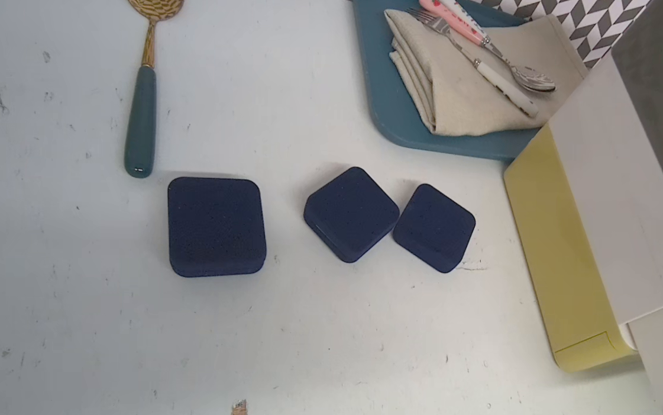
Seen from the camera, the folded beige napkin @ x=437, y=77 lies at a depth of fifteen inches.
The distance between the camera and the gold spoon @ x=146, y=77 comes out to fourteen inches.
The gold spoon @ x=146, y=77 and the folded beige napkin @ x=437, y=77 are nine inches apart.
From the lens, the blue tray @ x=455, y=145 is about fifteen inches away.
